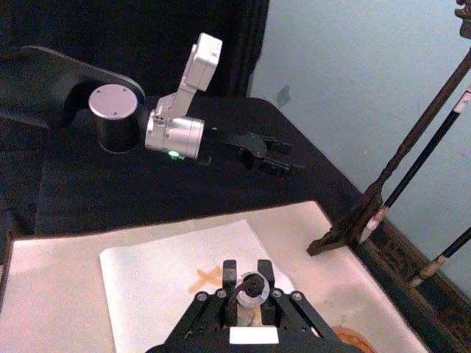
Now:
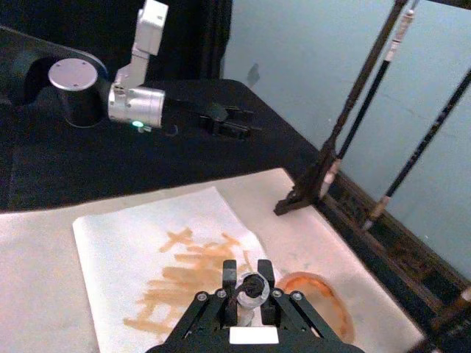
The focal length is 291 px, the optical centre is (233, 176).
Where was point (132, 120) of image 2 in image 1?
[168, 150]
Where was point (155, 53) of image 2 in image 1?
[204, 89]
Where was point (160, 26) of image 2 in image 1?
[215, 63]
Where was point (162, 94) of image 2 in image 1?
[201, 125]
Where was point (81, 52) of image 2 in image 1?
[121, 77]
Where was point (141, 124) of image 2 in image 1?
[177, 154]
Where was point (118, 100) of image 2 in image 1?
[156, 129]
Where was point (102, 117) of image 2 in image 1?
[137, 144]
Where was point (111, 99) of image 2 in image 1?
[149, 128]
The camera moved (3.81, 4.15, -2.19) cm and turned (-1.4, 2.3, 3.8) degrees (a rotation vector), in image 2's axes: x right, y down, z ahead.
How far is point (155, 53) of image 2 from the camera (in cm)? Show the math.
Same point in image 1: (204, 89)
Lens distortion: small
Corrected for the turn = (204, 89) rotated by (1.4, -2.3, -3.8) degrees = (186, 83)
Disparity in x = 186 - 155 = 31 px
Pixels from centre = 186 - 233 = -47 px
Depth = (focal length · move right - pixels from centre · move ahead) / disparity = (291 · 3.81 - (-47) · (-2.19)) / 31 = (1108.71 - 102.93) / 31 = 1005.78 / 31 = 32.4 cm
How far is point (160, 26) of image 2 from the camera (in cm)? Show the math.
Same point in image 1: (215, 63)
Lens distortion: small
Corrected for the turn = (215, 63) rotated by (1.4, -2.3, -3.8) degrees = (195, 56)
Disparity in x = 195 - 160 = 35 px
Pixels from centre = 195 - 233 = -38 px
Depth = (focal length · move right - pixels from centre · move ahead) / disparity = (291 · 3.81 - (-38) · (-2.19)) / 35 = (1108.71 - 83.22) / 35 = 1025.49 / 35 = 29.3 cm
